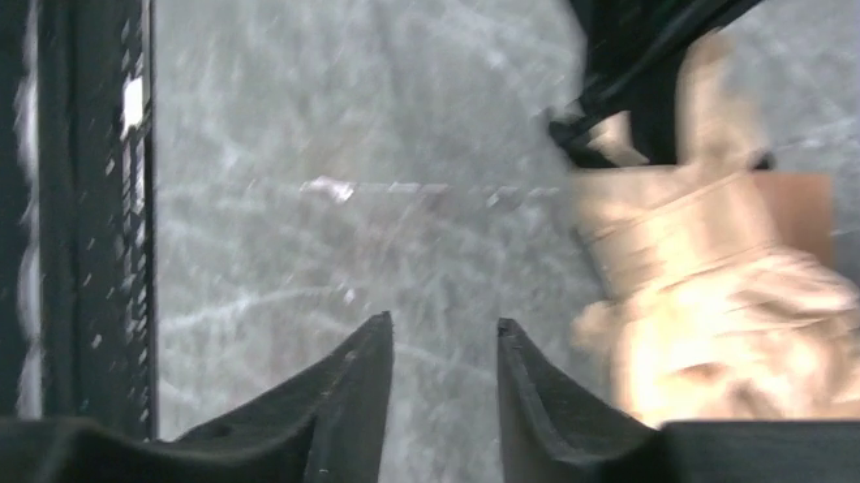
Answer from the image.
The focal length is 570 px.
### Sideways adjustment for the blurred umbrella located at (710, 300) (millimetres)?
right: 98

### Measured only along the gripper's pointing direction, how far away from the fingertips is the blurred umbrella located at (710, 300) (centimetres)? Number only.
4.4

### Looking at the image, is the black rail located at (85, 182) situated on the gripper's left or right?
left

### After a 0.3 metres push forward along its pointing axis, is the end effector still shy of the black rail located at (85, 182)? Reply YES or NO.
NO.

